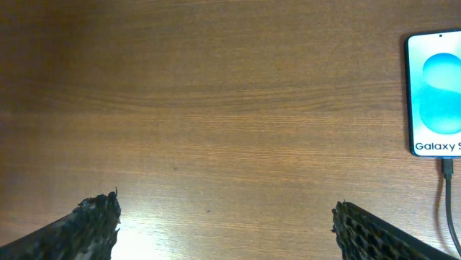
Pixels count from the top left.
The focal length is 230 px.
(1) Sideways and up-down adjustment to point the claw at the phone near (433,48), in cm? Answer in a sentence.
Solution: The offset is 26.1 centimeters to the right and 3.6 centimeters up.
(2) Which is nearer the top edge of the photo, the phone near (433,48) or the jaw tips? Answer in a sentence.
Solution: The phone near (433,48) is closer to the top edge than the jaw tips.
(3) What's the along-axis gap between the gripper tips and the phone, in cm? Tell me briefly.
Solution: Roughly 24.4 centimeters ahead of the tips.
